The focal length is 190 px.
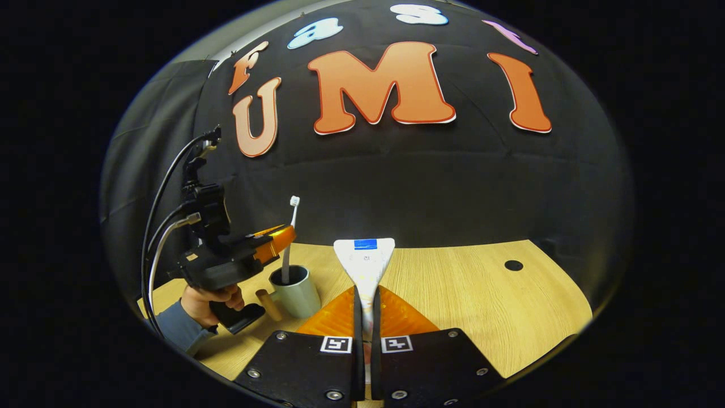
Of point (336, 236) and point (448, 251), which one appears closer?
point (448, 251)

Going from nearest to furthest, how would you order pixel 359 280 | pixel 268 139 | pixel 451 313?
1. pixel 359 280
2. pixel 451 313
3. pixel 268 139

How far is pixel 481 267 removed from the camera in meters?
0.344

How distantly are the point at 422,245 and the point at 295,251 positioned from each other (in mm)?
399

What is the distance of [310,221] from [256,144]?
36.5cm

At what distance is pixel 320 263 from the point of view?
471 millimetres

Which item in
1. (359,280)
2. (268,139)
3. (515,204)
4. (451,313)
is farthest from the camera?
(268,139)

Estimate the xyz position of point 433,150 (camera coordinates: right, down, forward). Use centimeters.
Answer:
(15.5, -15.3, 37.3)

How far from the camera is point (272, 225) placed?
62.3 centimetres

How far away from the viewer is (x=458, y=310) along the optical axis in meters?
0.241

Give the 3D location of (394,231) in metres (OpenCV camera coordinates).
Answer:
(0.081, 0.068, 0.490)

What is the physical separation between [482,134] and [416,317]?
1.389ft

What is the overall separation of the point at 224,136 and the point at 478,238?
1.032m

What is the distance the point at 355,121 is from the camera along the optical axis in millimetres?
394

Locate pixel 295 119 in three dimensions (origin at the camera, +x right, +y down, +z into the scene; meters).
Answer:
(-0.201, -0.294, 0.436)

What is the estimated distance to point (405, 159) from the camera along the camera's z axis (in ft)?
1.319

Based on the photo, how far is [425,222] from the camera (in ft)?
1.489

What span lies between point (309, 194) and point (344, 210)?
0.120 m

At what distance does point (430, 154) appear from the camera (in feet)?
1.244

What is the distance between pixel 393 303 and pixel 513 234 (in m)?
0.497

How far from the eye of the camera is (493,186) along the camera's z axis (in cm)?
35.8

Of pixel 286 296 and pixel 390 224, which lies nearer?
pixel 286 296

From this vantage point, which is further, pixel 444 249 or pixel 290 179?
pixel 290 179
